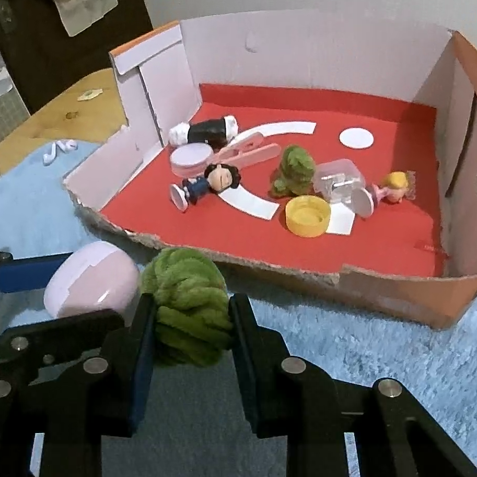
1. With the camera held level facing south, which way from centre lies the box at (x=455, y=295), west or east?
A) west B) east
A
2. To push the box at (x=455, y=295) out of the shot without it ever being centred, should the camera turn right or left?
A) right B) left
B
